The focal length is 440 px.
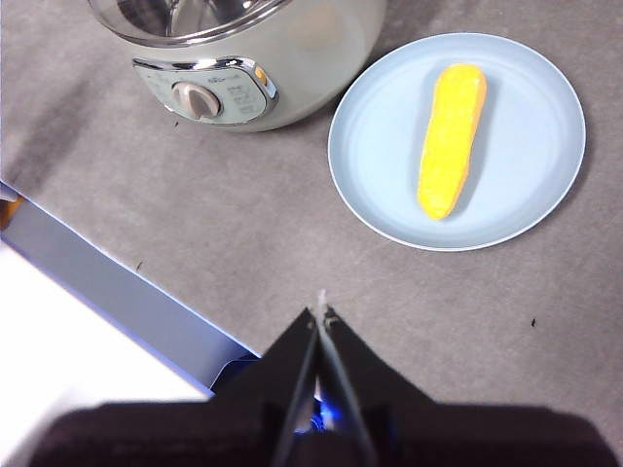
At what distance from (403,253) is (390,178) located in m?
0.068

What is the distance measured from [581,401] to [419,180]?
19.8cm

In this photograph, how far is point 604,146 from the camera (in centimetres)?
34.7

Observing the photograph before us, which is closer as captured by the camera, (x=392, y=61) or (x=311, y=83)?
(x=311, y=83)

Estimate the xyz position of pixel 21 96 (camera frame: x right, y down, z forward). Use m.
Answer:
(-0.376, -0.171, 0.555)

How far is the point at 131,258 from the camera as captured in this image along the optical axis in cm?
43.1

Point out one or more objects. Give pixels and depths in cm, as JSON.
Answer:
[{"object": "steamer", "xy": [244, 57], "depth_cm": 32.8}, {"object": "plate", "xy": [536, 136], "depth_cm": 35.9}, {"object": "corn", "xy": [451, 138], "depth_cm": 34.3}]

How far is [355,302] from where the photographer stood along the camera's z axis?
358mm

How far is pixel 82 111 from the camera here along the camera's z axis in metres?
0.517

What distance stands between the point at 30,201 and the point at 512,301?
52.4 centimetres

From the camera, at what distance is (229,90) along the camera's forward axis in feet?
1.138

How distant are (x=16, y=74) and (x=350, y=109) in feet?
1.541

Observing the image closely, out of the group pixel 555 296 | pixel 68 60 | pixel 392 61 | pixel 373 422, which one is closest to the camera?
pixel 373 422

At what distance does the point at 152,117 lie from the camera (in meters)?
0.485

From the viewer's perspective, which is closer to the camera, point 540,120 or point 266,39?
point 266,39

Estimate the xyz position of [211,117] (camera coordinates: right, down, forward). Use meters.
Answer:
(-0.092, -0.098, 0.374)

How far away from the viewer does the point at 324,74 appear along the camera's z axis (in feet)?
1.216

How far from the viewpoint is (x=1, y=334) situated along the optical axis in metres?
0.451
